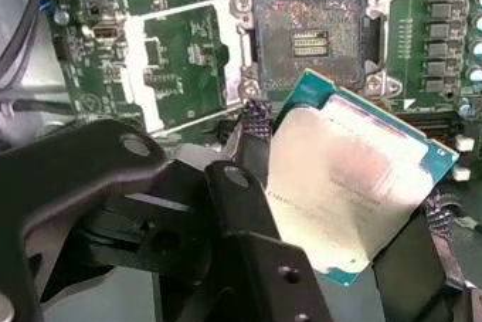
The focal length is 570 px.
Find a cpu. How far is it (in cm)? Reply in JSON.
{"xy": [359, 190], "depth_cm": 14.5}
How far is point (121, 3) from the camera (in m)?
0.299
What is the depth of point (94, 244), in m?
0.100
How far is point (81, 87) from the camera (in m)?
0.327
